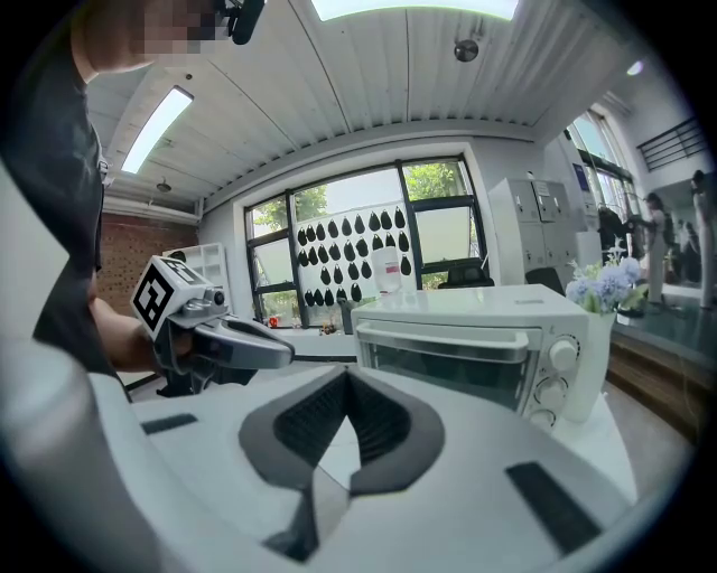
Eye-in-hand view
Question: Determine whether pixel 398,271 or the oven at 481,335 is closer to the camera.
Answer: oven at 481,335

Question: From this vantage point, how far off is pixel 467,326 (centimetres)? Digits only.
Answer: 22.5

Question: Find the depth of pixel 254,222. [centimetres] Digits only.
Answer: 265.2

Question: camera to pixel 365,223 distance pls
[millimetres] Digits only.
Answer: 2265

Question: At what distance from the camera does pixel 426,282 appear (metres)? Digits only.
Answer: 2.109

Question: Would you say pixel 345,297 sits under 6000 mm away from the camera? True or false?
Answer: True.

